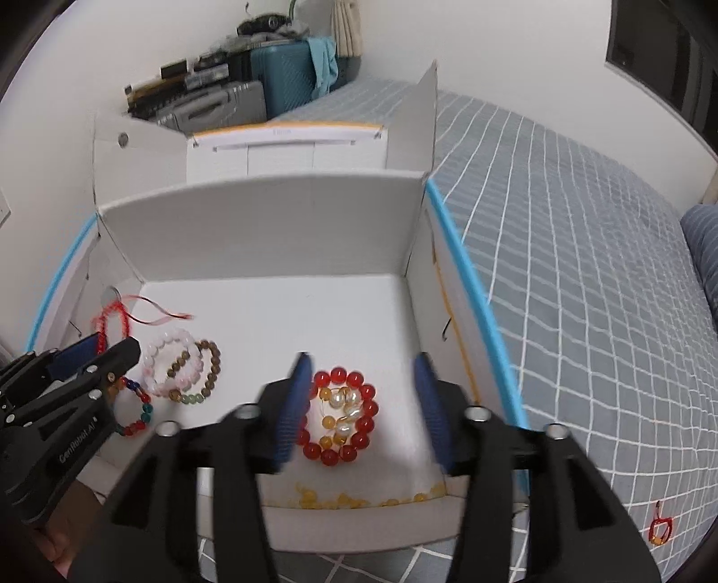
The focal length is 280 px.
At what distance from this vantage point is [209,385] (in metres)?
0.200

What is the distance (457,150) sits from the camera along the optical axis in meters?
0.583

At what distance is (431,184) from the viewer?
201 millimetres

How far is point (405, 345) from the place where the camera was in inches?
9.58

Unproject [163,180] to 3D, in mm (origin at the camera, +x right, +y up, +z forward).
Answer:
(-297, 163, 300)

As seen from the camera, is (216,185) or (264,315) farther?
(264,315)

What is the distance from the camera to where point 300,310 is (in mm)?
260

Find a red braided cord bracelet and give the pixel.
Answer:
(112, 318)

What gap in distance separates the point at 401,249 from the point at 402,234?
0.74 inches

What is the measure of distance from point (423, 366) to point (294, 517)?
16.0cm

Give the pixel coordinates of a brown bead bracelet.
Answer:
(215, 358)

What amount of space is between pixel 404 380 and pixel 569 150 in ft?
3.151

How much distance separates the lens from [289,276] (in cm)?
28.2

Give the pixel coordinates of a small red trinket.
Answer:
(660, 528)

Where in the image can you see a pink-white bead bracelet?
(165, 354)

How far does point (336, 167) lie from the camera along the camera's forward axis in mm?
402

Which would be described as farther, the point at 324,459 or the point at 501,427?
the point at 324,459

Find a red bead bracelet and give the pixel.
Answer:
(359, 412)

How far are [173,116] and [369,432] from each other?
2.438 feet

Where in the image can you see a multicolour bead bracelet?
[138, 412]

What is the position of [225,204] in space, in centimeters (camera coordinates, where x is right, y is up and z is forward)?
(-12.0, 7.5, 20.6)

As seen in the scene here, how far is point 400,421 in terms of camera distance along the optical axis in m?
0.200

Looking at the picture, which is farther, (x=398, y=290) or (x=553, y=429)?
(x=398, y=290)
